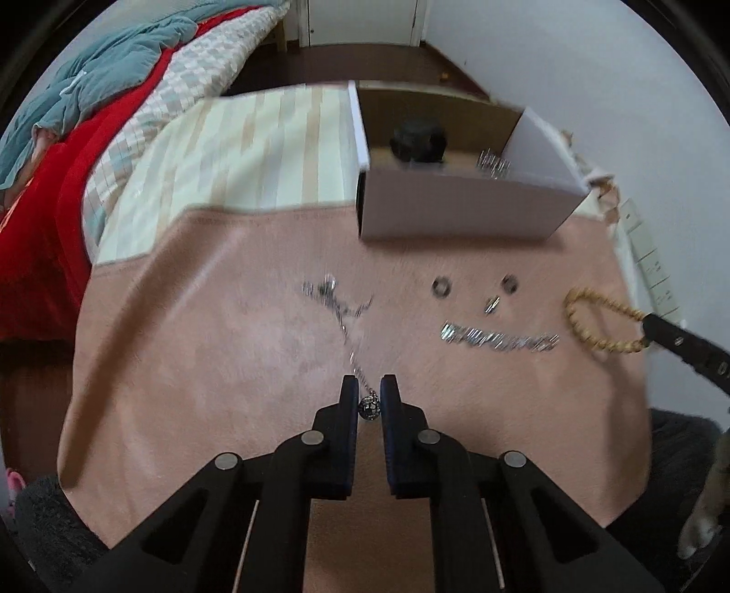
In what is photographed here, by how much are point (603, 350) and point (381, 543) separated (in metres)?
0.240

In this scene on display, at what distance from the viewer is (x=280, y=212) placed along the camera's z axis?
0.208m

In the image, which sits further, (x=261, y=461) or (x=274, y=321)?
(x=274, y=321)

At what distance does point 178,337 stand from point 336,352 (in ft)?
0.380

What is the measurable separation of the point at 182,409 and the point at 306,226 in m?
0.162

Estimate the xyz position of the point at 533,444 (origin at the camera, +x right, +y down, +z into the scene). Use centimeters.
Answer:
(11.9, 9.7, 15.7)

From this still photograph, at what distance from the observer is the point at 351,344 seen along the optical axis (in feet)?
0.578

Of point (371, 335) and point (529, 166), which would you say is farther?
point (529, 166)

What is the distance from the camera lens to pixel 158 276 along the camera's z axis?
16.5 centimetres

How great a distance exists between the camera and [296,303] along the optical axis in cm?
18.3

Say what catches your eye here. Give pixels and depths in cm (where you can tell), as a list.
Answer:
- striped cloth (256, 151): 21.3 cm
- silver chain bracelet (499, 340)
- pink cloth (205, 356): 16.5 cm
- thin silver necklace (340, 310)
- open white cardboard box (456, 214): 18.6 cm
- small earring (492, 304): 19.3 cm

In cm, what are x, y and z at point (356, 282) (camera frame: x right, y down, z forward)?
(-0.7, -1.8, 19.1)

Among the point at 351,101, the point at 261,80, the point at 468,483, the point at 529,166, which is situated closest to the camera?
the point at 468,483

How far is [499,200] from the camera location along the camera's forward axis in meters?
0.172

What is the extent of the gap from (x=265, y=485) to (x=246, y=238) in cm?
18.6

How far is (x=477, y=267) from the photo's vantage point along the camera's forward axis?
0.203m

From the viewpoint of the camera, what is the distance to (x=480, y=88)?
3.467 ft

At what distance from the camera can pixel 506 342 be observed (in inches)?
7.22
